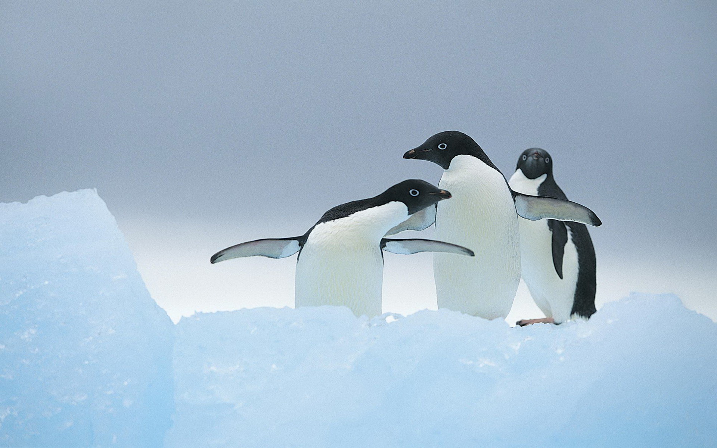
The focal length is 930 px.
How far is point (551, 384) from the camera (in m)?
2.169
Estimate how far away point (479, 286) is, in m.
2.934
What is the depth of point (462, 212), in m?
2.936
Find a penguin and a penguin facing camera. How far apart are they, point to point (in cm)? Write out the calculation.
Penguin: at (352, 248), depth ≈ 265.9 cm
Penguin facing camera: at (481, 225), depth ≈ 292.3 cm
Gap across the image ≈ 41.1 cm
Depth gap = 292.3 - 265.9 = 26.4 cm
Total distance = sqrt(gap across the image^2 + depth gap^2) = sqrt(41.1^2 + 26.4^2) = 48.8 cm
